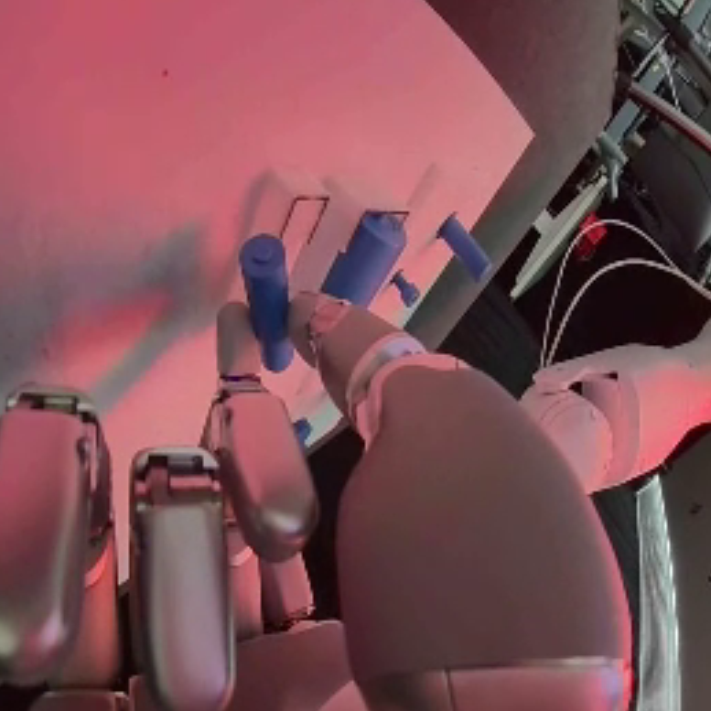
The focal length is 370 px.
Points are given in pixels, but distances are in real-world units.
(1) Based on this photo, what's the distance between the spot at pixel (421,31) and the spot at pixel (292,59)? No need to be exact.
Solution: 6 centimetres
(2) Give the depth of the spot at pixel (292,59) relative to the camera. No need to be exact.
Solution: 9 centimetres
(3) What's the camera depth reading for the spot at pixel (421,31)? No need to be exact.
Solution: 12 centimetres
(4) The spot at pixel (199,56) and the spot at pixel (553,86): how much farther off is the second one? No need to be exact.
Solution: 19 centimetres
(5) When you look at this photo, can you tell me which of the two, the spot at pixel (182,135) or the spot at pixel (308,102), is positioned farther away from the camera that took it?
Solution: the spot at pixel (308,102)
